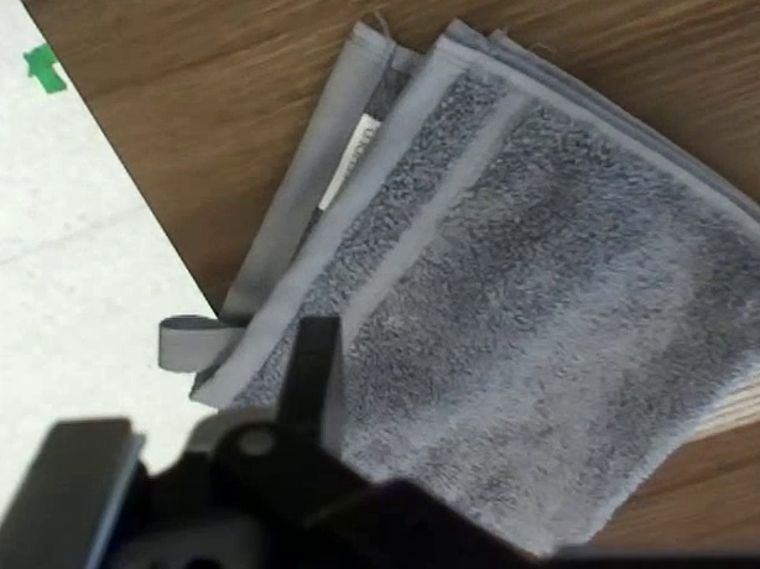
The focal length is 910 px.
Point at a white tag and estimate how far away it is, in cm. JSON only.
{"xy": [369, 124], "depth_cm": 31.5}
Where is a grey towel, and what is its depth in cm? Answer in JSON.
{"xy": [562, 285], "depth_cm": 32.6}
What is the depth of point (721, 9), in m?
0.298
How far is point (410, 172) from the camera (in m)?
0.313
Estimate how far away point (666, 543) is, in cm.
41.4
